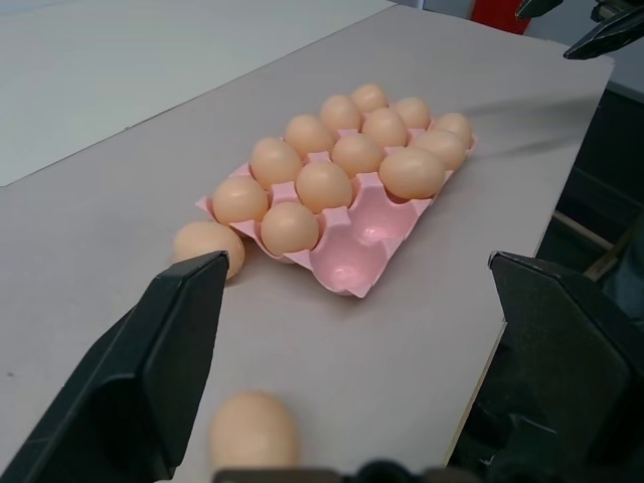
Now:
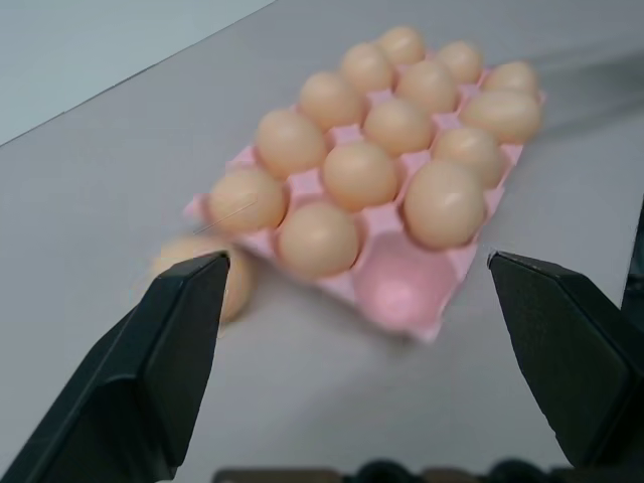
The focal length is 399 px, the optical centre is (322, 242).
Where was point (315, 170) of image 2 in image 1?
[292, 182]
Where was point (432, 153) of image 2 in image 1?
[379, 173]
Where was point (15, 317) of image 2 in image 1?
[65, 276]
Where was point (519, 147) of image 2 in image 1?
[449, 171]
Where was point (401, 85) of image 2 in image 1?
[365, 126]
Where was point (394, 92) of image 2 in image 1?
[361, 131]
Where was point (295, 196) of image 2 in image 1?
[275, 199]
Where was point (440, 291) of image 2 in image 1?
[376, 268]
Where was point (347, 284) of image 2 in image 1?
[306, 257]
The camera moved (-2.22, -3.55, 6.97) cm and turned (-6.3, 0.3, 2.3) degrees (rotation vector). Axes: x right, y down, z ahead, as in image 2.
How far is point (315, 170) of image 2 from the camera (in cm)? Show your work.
In image 1: (292, 182)
Lens distortion: small
Without the rotation = (292, 182) rotated by (6.3, -0.3, -2.3) degrees = (286, 138)
Parallax in y = 138 - 170 = -32 px
Pixels from centre = 138 - 242 = -104 px
Depth = (focal length × move down - pixels from centre × move ahead) / parallax = (399 × (-3.55) - (-104) × 6.97) / (-32) = (-1416.45 - (-724.88)) / (-32) = -691.57 / (-32) = 21.6 cm
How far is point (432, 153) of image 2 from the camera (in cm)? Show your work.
In image 1: (379, 173)
Lens distortion: small
Without the rotation = (379, 173) rotated by (6.3, -0.3, -2.3) degrees = (375, 125)
Parallax in x = 375 - 432 = -57 px
Pixels from centre = 375 - 322 = 53 px
Depth = (focal length × move right - pixels from centre × move ahead) / parallax = (399 × (-2.22) - 53 × 6.97) / (-57) = (-885.78 - 369.41) / (-57) = -1255.19 / (-57) = 22.0 cm
